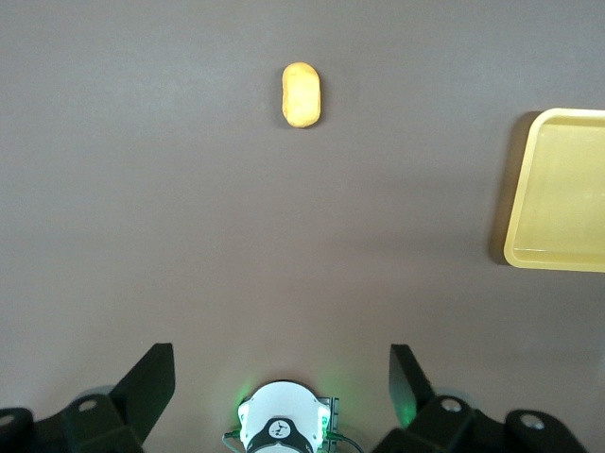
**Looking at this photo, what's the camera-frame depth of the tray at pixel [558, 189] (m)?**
I'd estimate 0.595 m.

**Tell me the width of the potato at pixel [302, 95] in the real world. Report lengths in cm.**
Probably around 5.7 cm.

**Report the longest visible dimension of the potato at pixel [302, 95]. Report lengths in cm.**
It's about 9.2 cm long.

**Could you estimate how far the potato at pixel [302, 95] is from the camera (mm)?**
It's roughly 529 mm from the lens.

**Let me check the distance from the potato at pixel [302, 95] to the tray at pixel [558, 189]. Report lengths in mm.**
The distance is about 441 mm.

